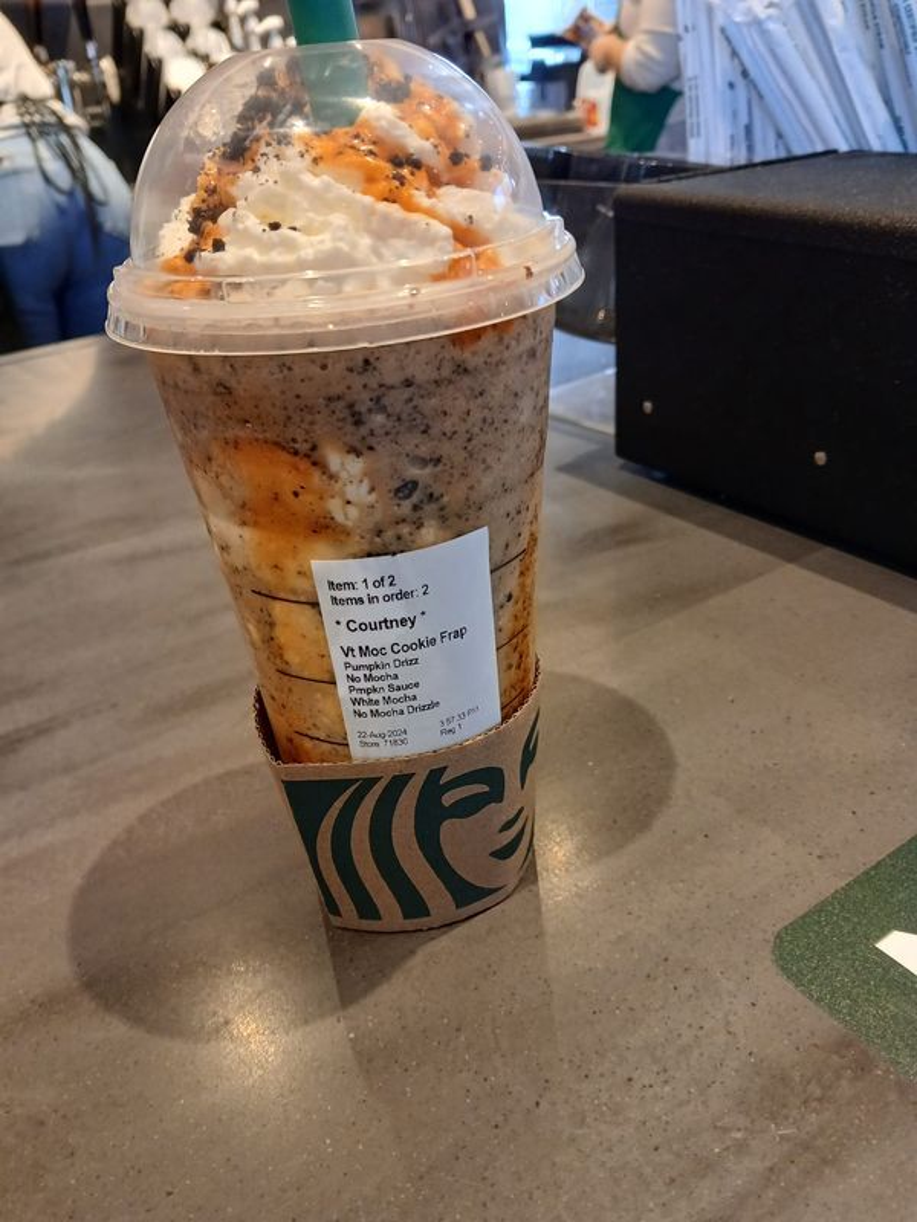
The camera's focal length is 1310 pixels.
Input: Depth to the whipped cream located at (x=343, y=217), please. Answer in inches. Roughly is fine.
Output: 11 in, roughly.
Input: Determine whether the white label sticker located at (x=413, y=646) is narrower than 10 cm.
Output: yes
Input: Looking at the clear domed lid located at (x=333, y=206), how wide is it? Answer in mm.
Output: 93 mm
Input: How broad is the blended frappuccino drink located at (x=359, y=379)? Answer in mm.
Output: Roughly 89 mm.
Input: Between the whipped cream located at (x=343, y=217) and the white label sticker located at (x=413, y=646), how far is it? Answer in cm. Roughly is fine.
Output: My estimate is 10 cm.
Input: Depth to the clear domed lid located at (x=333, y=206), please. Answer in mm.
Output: Maybe 293 mm.
